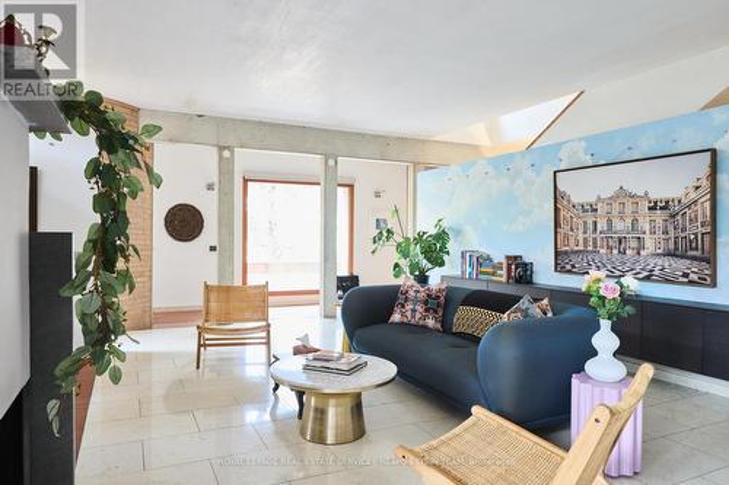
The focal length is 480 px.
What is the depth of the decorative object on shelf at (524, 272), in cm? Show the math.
Edges: (523, 260), (523, 284)
Real size ≈ 28.0 cm
Apparent size = 284 - 260 = 24 px
Depth = focal length · real size / apparent size = 480 · 28.0 / 24 = 560.0 cm
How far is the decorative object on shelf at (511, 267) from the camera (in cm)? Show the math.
Edges: (513, 254), (513, 283)
Real size ≈ 34.2 cm
Apparent size = 283 - 254 = 29 px
Depth = focal length · real size / apparent size = 480 · 34.2 / 29 = 566.1 cm
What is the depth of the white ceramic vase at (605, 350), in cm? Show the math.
Edges: (604, 319), (604, 382)
Real size ≈ 34.8 cm
Apparent size = 382 - 319 = 63 px
Depth = focal length · real size / apparent size = 480 · 34.8 / 63 = 265.1 cm
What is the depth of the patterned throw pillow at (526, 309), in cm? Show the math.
Edges: (501, 316), (551, 310)
Real size ≈ 34.7 cm
Apparent size = √((551 - 501)² + (316 - 310)²) = 50 px
Depth = focal length · real size / apparent size = 480 · 34.7 / 50 = 333.1 cm
